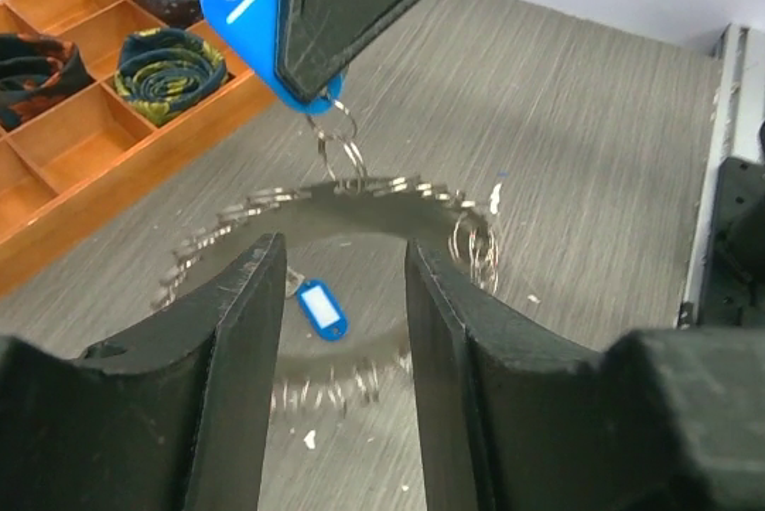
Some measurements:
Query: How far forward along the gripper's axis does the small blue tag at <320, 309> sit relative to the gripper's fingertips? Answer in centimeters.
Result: 9.7
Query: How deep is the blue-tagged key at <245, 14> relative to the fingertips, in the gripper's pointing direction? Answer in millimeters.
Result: 46
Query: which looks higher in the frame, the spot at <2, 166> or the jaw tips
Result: the spot at <2, 166>
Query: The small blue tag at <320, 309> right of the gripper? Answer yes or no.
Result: no
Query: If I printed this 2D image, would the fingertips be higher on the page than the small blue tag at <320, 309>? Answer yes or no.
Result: yes
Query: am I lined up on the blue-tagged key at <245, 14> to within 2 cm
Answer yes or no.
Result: no
